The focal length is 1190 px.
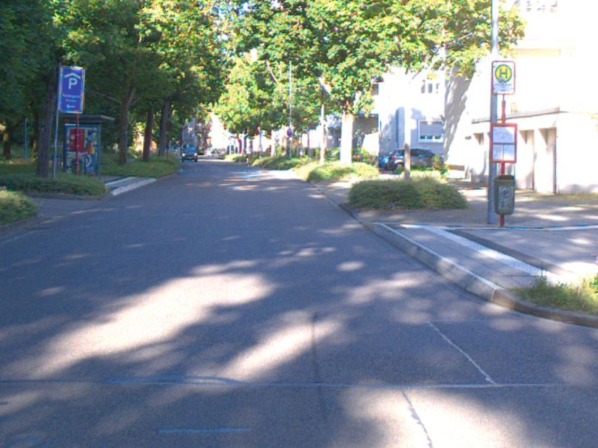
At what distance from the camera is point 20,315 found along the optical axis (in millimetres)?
10835

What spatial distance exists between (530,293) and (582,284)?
525mm

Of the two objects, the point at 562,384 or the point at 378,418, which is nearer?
the point at 378,418

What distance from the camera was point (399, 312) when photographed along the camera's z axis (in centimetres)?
1121

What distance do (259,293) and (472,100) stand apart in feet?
159

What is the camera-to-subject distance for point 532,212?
26.2m

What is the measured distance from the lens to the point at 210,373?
823 cm

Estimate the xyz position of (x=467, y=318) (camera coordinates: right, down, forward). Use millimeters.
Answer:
(1524, 817, 10891)

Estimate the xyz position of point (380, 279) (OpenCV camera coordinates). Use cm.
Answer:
(94, 61, 1404)

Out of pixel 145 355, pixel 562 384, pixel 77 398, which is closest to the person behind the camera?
pixel 77 398

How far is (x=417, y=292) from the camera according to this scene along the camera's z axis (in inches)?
508

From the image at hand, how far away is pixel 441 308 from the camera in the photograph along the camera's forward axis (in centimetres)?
1143

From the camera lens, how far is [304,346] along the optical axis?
9.17 metres

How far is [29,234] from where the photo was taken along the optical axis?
2123 cm

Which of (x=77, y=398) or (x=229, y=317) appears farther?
(x=229, y=317)

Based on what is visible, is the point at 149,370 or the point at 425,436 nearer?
the point at 425,436

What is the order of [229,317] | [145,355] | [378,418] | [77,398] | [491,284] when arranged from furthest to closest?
[491,284] > [229,317] > [145,355] > [77,398] > [378,418]

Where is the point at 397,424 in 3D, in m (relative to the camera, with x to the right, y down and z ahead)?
(0.55, 1.08, 6.81)

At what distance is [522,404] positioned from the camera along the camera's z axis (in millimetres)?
7408

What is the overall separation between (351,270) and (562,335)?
5.31m

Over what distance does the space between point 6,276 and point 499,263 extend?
19.3 feet

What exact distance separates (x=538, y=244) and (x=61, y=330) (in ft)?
30.8

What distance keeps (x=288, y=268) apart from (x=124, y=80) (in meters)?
44.0
